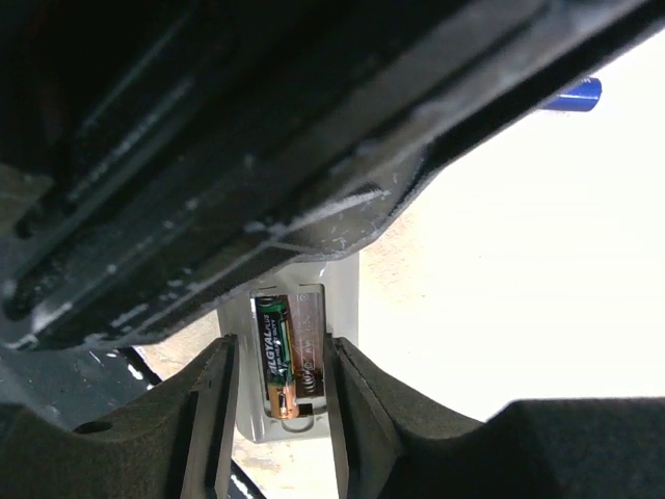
The Euclidean distance from the gripper fingertips to the green battery near (271,306) is 11 mm.
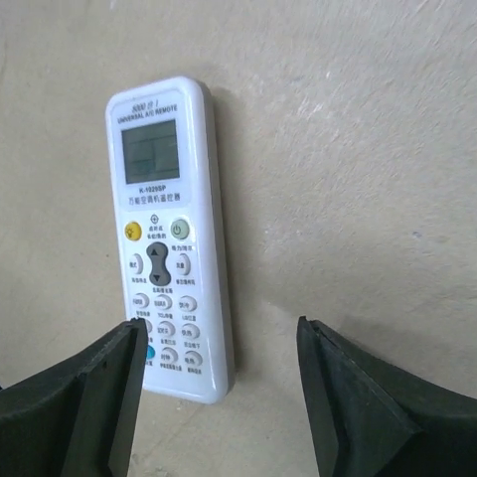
The Euclidean distance from the gripper fingertips to the remote control near (159,114) is 83 mm.
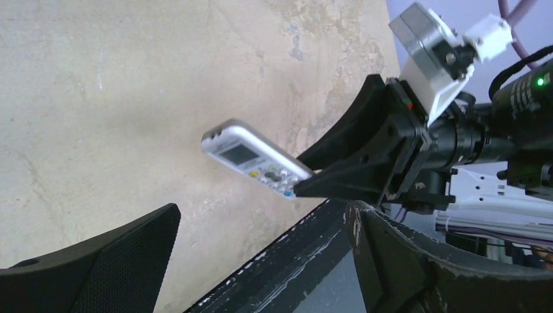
The Euclidean distance from the gripper fingertips to the remote control near (235,145) is 87 mm.
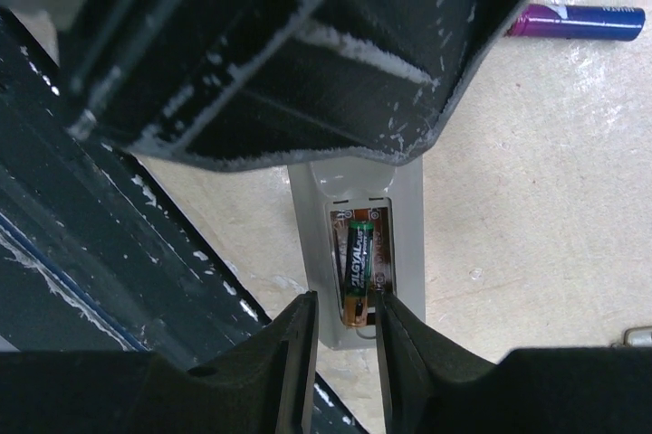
The Euclidean distance from the gripper fingertips to the green battery near (359,228) is 25 mm.
